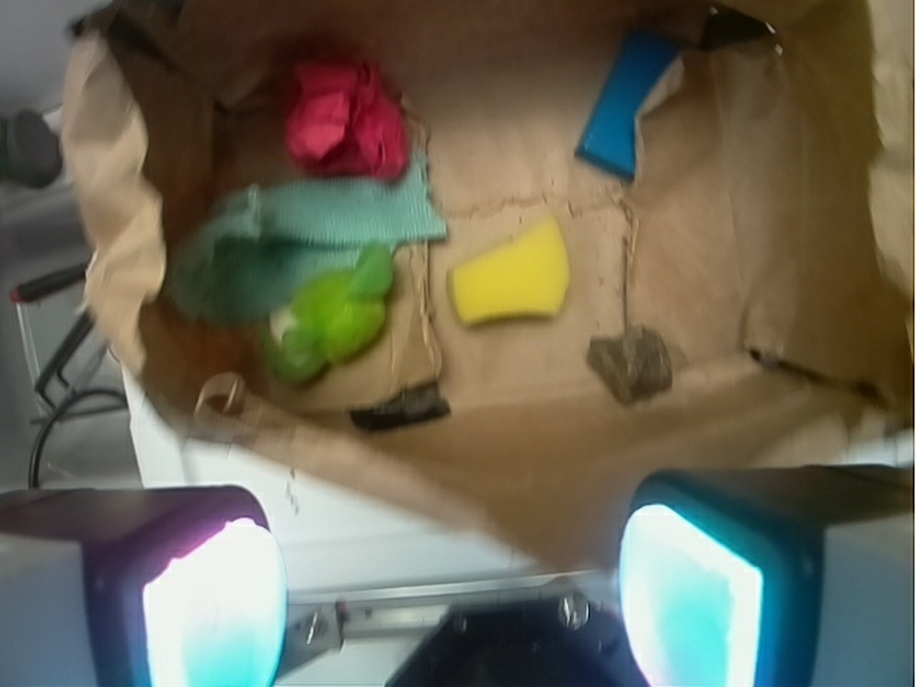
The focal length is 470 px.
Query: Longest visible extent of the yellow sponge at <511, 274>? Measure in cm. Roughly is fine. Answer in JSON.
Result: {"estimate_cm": 6}
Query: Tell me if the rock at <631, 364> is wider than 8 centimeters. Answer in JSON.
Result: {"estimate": false}
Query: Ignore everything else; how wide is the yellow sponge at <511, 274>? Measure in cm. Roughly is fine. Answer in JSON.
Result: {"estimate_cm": 4}
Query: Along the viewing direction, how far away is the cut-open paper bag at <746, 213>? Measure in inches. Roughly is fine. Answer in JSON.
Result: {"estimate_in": 9}
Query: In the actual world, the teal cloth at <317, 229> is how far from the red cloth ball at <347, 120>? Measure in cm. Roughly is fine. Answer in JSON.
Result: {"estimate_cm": 6}
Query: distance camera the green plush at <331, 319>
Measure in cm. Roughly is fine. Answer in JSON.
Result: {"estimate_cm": 21}
